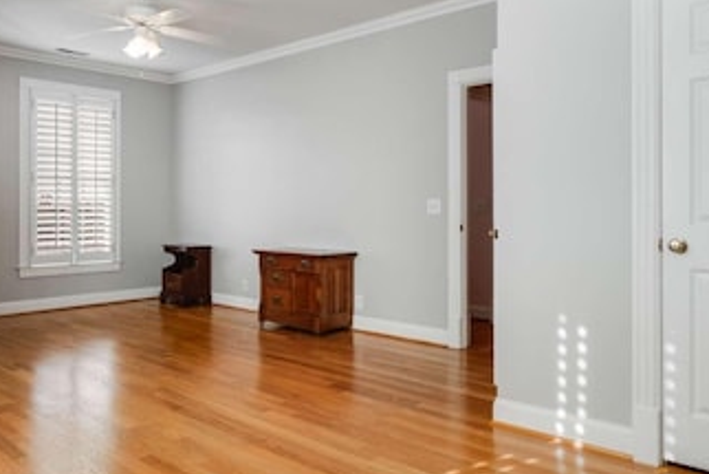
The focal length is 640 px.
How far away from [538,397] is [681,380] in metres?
0.68

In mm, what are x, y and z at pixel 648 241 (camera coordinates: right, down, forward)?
(1305, 13, 2907)

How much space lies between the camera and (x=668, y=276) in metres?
2.88

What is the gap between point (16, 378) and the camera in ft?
14.0

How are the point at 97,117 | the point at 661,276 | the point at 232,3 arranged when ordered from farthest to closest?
1. the point at 97,117
2. the point at 232,3
3. the point at 661,276

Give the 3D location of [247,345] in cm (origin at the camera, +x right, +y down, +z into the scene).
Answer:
(-88, 87, 530)

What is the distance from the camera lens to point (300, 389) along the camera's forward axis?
4.06m

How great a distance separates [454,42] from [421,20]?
0.41 m

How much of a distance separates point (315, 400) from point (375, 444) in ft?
2.47

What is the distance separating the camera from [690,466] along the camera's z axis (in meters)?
2.87

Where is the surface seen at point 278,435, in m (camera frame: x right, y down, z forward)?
(-0.38, 0.98, 3.26)

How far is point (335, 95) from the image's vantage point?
20.1 feet

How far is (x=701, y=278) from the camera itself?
2.80m

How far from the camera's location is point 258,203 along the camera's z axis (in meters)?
6.94

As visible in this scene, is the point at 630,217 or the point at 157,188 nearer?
the point at 630,217

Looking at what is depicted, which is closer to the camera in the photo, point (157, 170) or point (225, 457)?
point (225, 457)

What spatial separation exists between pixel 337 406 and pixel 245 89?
435 centimetres

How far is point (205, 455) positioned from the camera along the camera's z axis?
298 centimetres

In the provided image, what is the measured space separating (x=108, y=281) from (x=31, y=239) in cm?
102

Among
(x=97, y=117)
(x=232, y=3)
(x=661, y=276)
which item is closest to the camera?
(x=661, y=276)

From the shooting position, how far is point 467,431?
3.35 meters

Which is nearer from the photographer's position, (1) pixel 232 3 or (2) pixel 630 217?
(2) pixel 630 217

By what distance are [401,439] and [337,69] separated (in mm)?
3895
